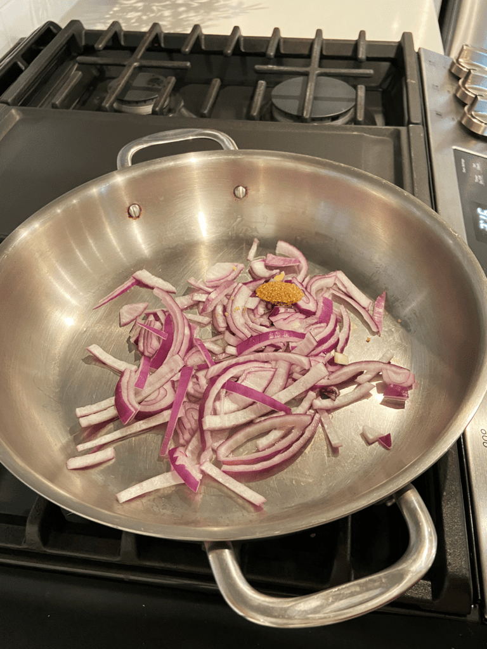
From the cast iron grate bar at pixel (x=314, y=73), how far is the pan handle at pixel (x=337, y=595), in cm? About 56.2 cm.
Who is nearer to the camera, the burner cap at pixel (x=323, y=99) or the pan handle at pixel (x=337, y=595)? Pretty sure it's the pan handle.
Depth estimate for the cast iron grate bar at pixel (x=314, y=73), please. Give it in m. 0.775 m.
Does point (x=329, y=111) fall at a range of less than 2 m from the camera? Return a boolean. true
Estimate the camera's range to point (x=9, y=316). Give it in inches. Close to 23.0 in.
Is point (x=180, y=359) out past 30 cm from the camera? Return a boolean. true
